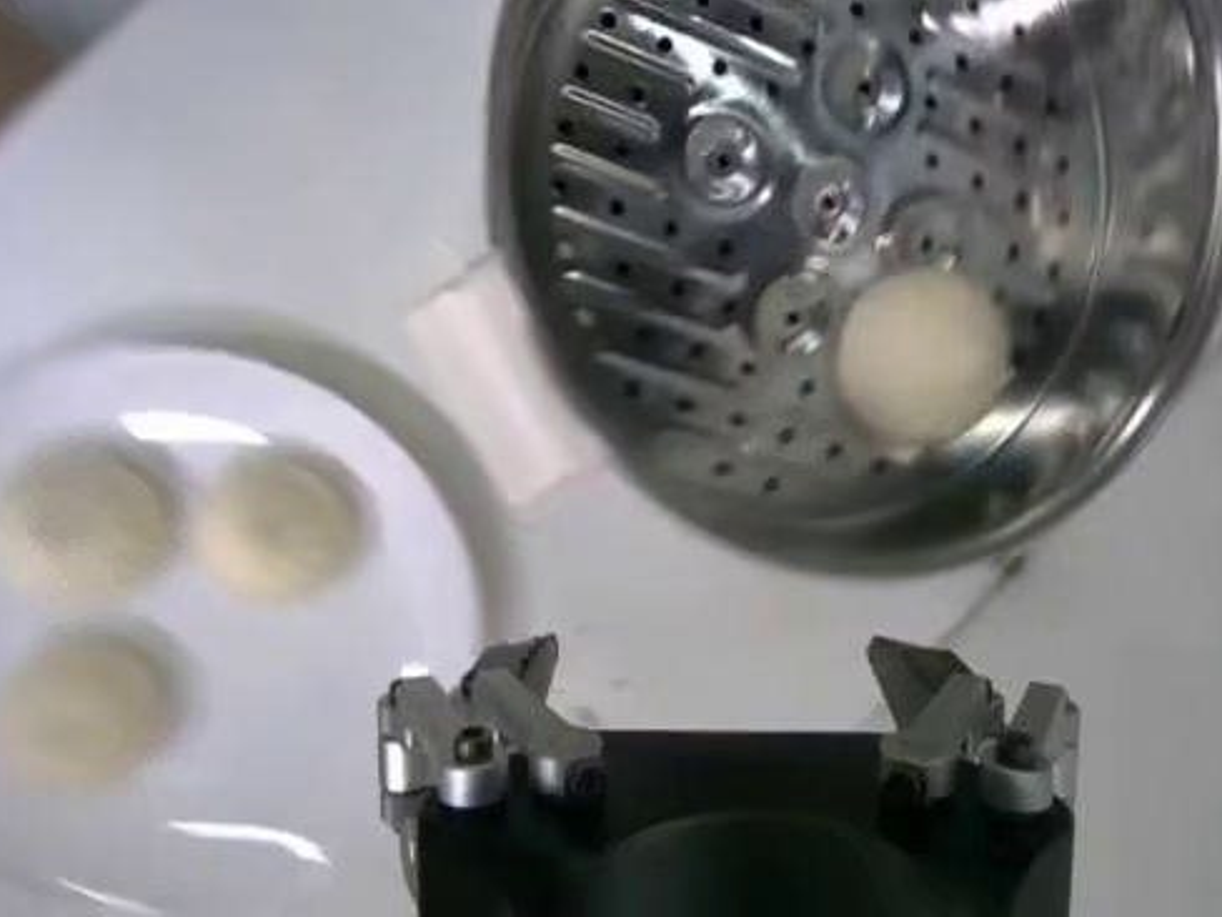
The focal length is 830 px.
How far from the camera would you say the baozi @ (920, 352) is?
Around 13.6 in.
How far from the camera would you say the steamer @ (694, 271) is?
Around 13.9 in.
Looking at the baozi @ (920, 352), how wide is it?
Around 3.1 in.
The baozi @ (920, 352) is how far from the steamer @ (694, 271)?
Around 4.0 in.
